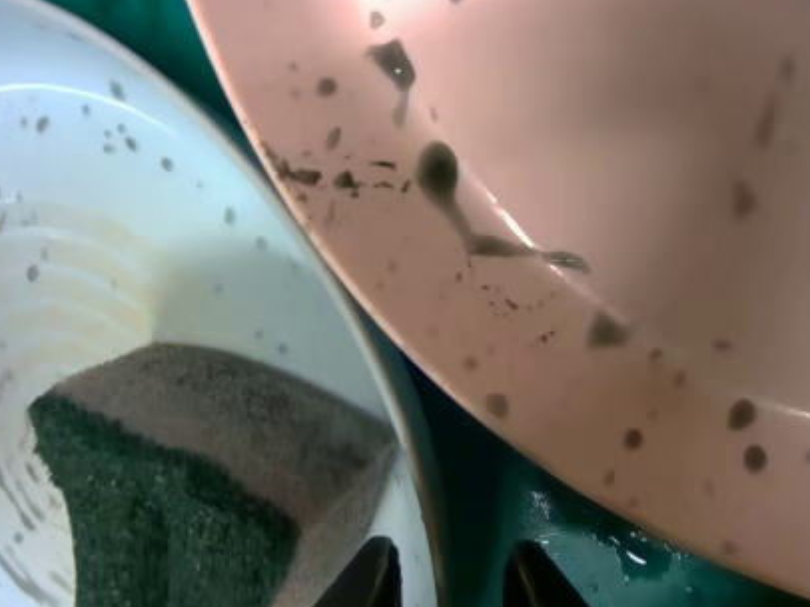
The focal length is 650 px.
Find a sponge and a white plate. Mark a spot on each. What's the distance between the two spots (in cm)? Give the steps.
Sponge: at (218, 468), depth ~ 9.0 cm
White plate: at (110, 250), depth ~ 12.1 cm
Offset across the image ~ 4.7 cm
Depth offset = 12.1 - 9.0 = 3.1 cm
Straight-line distance = sqrt(offset across the image**2 + depth offset**2) = sqrt(4.7**2 + 3.1**2) = 5.6 cm
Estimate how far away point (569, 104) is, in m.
0.08
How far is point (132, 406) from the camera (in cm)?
9.8
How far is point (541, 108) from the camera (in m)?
0.08
